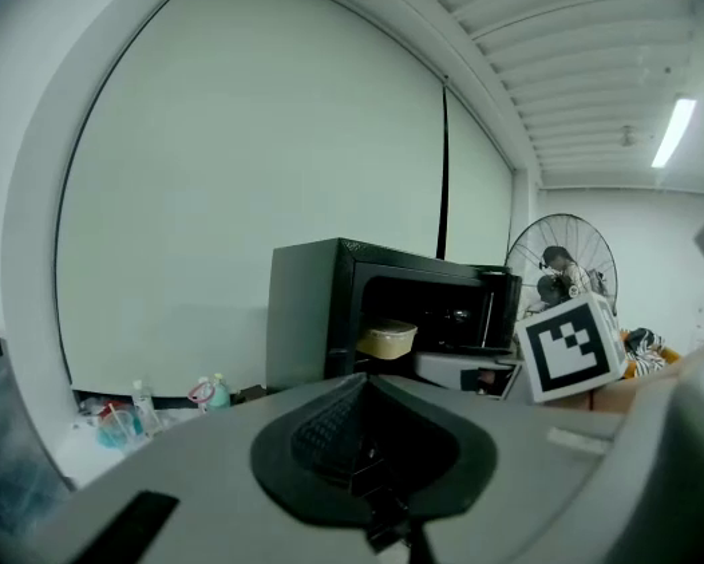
**Less than 100 cm between the lens and the spot at <267, 272>? (Y/N)**
Y

**I want the one farther from the camera, the spot at <511, 322> or the spot at <451, 223>.**
The spot at <451, 223>

**Seen from the camera, which is farther off, the spot at <335, 283> or the spot at <222, 312>?**
The spot at <222, 312>

**Which lies at a shorter distance from the camera: the spot at <408, 210> or the spot at <253, 348>?**
The spot at <253, 348>

**How far are the spot at <511, 322> and the spot at <267, 272> from each other? (in cm)**
Around 72.9 cm

